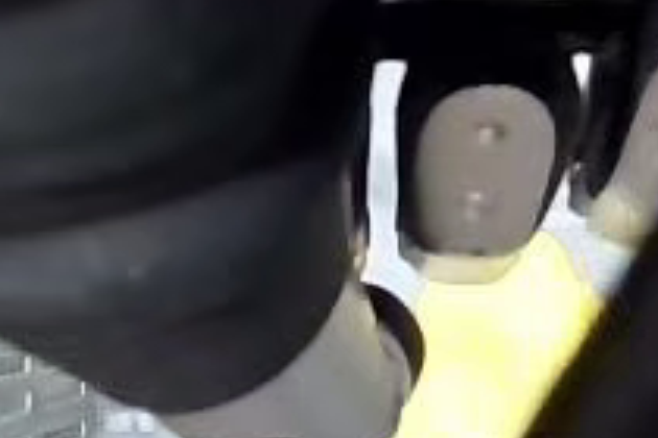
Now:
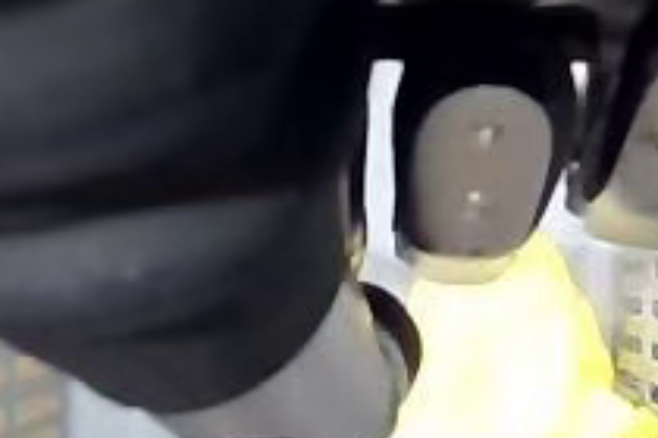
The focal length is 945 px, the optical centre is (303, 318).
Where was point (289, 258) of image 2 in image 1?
on the gripper
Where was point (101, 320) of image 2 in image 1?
on the gripper
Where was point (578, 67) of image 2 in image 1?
on the gripper
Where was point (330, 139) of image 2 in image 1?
on the gripper
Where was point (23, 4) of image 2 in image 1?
on the gripper
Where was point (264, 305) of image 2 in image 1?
on the gripper
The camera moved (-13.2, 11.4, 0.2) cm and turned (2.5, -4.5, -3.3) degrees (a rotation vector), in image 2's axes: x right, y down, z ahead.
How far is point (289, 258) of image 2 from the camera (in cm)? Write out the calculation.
In image 1: it moves with the camera, so can't triangulate
Depth by eye ≈ 7.0 cm
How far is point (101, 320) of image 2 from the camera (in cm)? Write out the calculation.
In image 1: it moves with the camera, so can't triangulate
Depth by eye ≈ 6.7 cm
